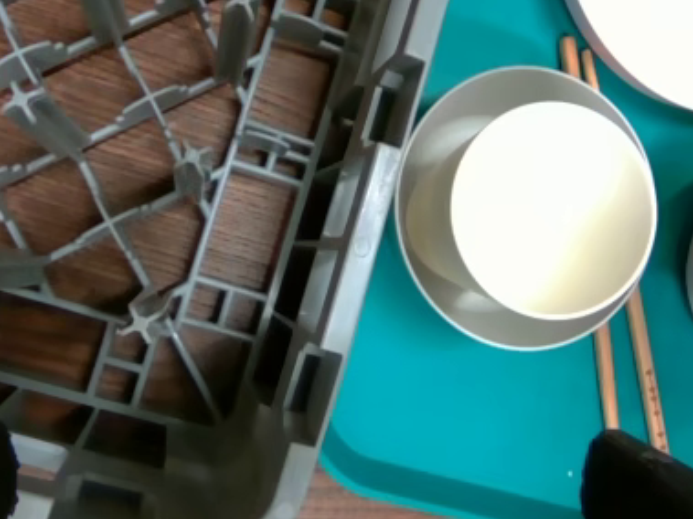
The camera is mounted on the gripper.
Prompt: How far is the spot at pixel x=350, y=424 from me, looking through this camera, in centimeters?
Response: 28.4 centimeters.

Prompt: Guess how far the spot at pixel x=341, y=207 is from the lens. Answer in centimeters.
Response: Somewhere near 20.0 centimeters.

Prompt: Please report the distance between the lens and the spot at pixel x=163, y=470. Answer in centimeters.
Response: 20.5 centimeters from the camera.

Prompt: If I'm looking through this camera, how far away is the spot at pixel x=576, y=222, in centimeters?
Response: 21.7 centimeters, roughly.

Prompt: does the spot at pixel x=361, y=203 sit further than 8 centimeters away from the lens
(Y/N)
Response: Y

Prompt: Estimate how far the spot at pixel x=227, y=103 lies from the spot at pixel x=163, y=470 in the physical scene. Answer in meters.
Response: Somewhere around 0.159 meters.

